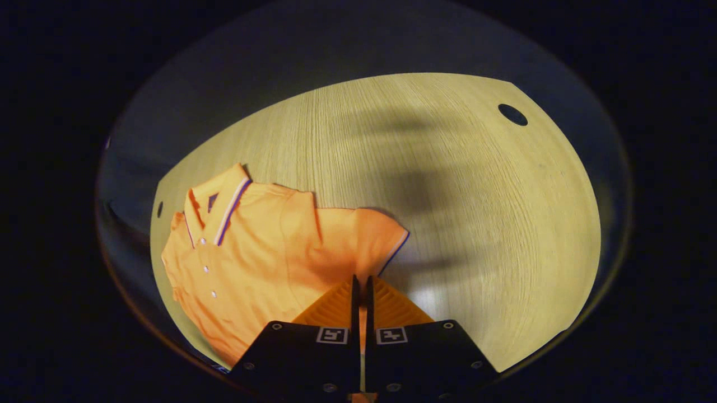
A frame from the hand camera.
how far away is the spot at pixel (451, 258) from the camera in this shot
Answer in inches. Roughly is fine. 5in
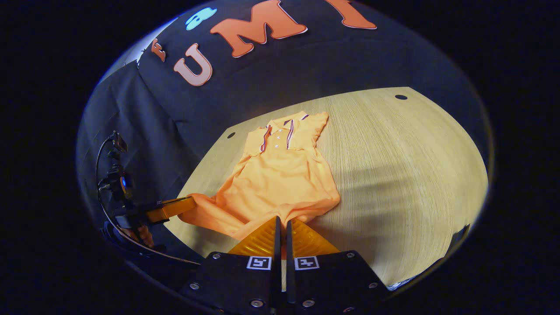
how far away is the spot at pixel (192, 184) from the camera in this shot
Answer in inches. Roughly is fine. 19in
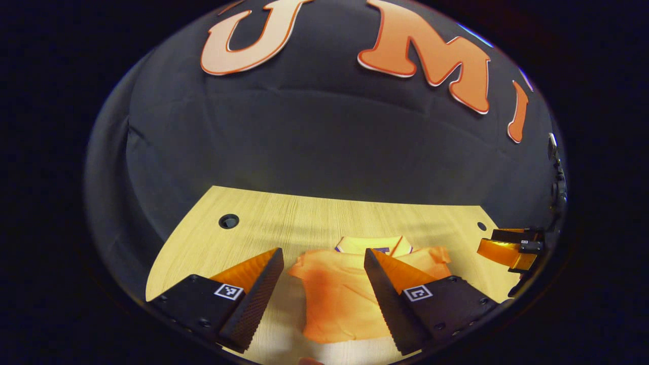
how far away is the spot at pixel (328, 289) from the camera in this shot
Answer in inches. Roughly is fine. 9in
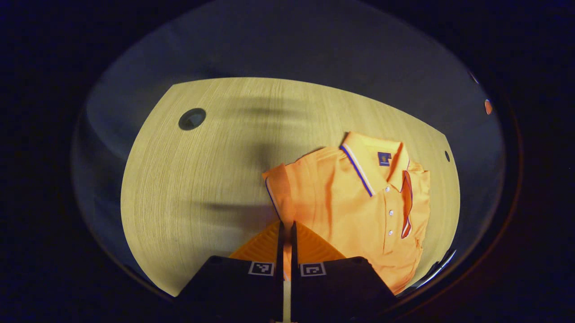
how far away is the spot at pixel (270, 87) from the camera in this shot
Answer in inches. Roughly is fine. 10in
